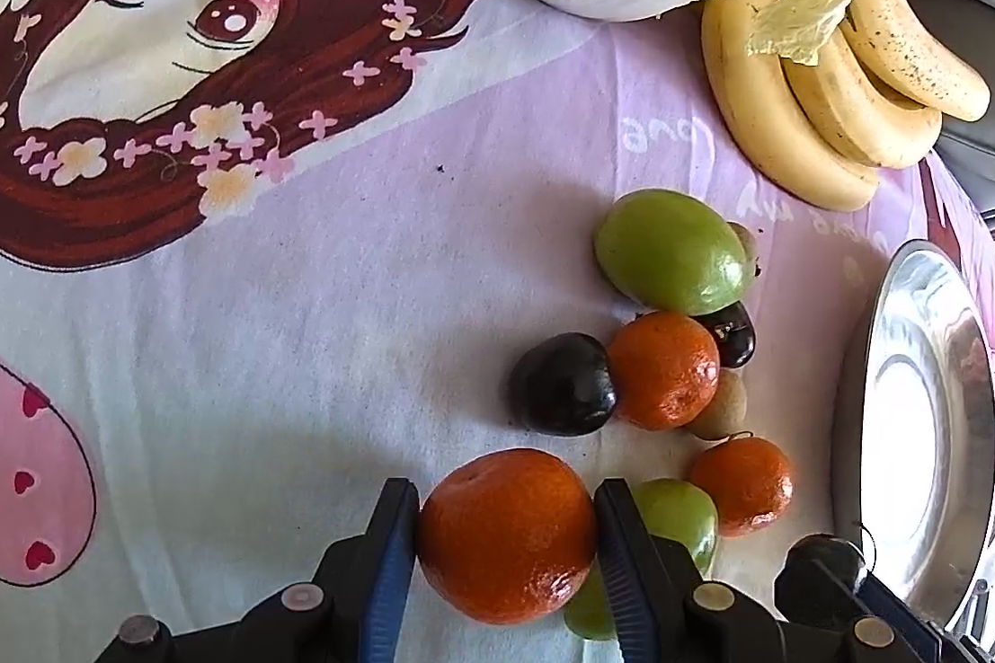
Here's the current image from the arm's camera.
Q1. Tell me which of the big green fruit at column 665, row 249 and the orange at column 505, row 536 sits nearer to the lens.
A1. The orange.

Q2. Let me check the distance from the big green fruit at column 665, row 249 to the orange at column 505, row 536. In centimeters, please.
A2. 10 centimeters.

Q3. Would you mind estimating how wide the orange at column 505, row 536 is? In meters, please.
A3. 0.04 meters.

